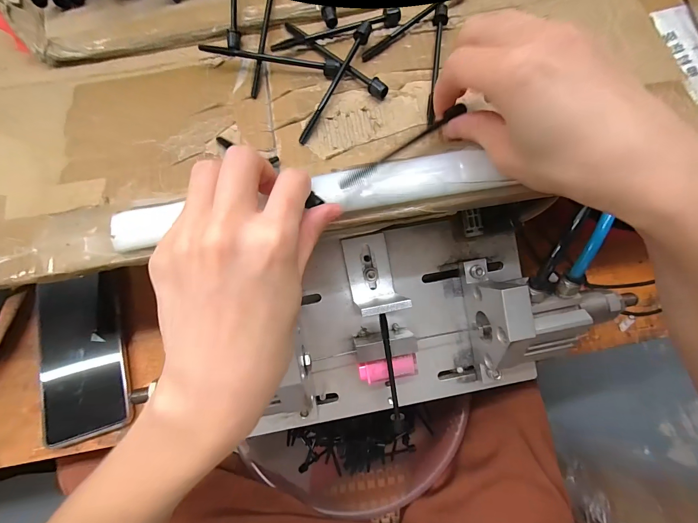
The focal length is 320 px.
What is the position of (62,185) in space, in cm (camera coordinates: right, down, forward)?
(-19.3, -5.1, 21.9)

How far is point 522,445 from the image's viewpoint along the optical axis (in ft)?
1.307

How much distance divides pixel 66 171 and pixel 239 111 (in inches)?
4.92

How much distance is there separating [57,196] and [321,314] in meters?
0.204

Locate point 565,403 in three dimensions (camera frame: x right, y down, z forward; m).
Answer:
(0.544, 0.357, 0.798)

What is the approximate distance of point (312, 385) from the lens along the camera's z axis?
27.9cm

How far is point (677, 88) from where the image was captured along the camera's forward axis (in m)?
0.227

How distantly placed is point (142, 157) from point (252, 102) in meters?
0.086

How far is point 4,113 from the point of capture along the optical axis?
226mm

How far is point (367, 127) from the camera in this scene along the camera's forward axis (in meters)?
0.226

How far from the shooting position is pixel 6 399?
12.18 inches

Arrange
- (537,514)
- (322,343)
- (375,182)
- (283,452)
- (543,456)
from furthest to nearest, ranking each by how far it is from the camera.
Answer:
1. (283,452)
2. (543,456)
3. (537,514)
4. (322,343)
5. (375,182)

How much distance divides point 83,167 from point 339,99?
183 millimetres

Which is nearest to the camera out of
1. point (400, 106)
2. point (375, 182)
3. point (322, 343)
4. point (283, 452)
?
point (375, 182)

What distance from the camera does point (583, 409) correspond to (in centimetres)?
76.4

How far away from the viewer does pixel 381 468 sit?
1.619 ft

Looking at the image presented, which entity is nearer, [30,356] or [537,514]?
[30,356]

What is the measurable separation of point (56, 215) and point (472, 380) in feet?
1.129

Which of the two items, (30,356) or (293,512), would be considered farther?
(293,512)

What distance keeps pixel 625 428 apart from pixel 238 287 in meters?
0.927

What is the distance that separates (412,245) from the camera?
0.952 ft

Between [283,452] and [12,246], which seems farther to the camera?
[283,452]

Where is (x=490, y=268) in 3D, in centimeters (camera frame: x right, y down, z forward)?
(13.2, 0.7, 29.8)
